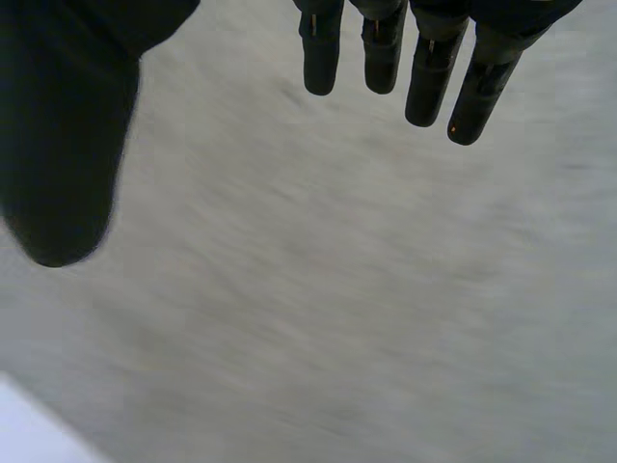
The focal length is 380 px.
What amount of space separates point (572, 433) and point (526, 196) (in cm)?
40.2

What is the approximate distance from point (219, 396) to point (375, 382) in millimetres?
236

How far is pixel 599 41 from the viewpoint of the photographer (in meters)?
0.633

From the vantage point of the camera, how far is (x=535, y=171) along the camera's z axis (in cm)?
61.7

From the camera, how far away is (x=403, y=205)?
1.927 feet

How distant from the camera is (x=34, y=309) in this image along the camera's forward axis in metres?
0.521

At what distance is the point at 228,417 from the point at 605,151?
74.6 centimetres

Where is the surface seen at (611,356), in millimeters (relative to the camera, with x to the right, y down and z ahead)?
(519, 217, 636)

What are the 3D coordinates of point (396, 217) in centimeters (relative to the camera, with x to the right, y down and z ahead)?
(14.1, -1.7, 58.6)

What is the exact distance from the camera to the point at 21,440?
18.26 inches

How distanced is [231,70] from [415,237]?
14.66 inches

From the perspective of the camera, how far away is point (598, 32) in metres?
0.633

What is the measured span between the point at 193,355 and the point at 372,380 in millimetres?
272

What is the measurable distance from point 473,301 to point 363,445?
0.925ft

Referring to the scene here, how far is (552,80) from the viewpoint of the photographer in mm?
621

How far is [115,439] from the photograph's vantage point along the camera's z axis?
1.756ft

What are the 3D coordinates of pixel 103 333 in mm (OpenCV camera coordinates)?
(-284, 148, 532)

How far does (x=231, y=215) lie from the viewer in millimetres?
554
